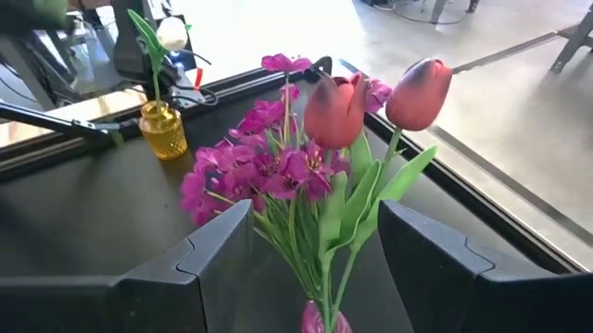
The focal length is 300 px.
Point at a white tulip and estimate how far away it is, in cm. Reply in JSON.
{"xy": [171, 33], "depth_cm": 36.0}
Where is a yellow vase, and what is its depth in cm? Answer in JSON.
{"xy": [159, 123], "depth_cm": 53.2}
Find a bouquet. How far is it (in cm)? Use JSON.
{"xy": [316, 221], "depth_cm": 22.2}
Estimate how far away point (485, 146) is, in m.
1.79
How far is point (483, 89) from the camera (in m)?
2.19
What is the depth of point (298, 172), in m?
0.18
